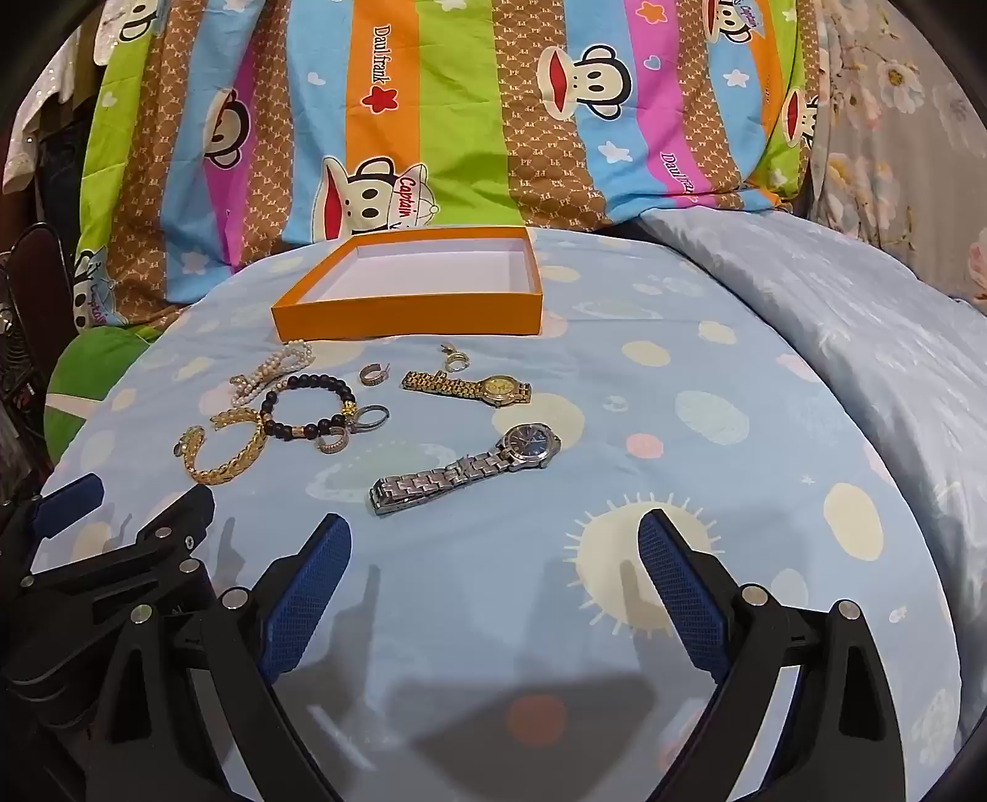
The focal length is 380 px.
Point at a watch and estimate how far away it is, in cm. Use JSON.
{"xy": [529, 443], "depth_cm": 18.3}
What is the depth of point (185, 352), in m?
0.280
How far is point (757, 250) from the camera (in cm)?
39.1
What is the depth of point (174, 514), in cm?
10.2
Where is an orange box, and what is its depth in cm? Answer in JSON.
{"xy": [464, 279], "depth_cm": 35.6}
